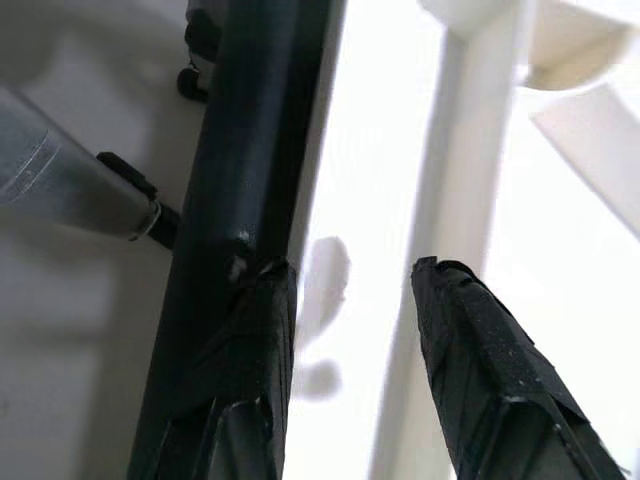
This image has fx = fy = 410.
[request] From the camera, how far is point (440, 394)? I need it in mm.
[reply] 80 mm
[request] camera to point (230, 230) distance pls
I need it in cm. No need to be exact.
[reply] 13 cm
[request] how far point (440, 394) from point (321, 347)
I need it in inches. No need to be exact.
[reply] 3 in
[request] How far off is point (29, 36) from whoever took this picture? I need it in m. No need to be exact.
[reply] 0.85 m
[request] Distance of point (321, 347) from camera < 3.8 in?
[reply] No
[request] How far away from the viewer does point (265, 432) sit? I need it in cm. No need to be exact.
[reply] 6 cm
